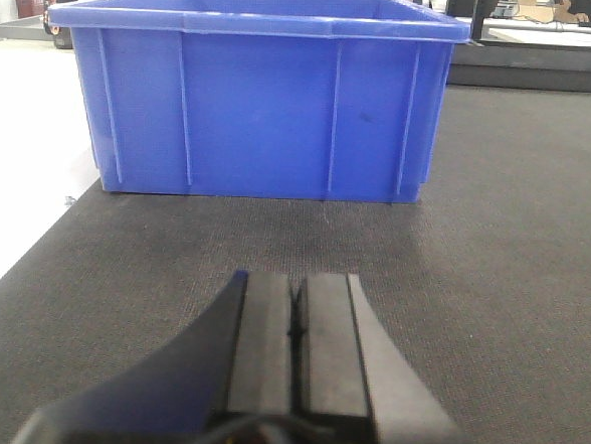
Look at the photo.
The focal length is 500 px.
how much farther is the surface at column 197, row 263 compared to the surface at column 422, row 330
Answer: About 0.06 m.
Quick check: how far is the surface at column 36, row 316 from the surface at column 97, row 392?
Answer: Roughly 0.28 m in a straight line.
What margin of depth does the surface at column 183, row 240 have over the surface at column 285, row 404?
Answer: My estimate is 0.34 m.
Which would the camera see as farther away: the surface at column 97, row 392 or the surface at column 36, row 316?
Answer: Probably the surface at column 36, row 316.
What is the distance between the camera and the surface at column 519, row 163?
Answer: Estimated at 0.63 m.
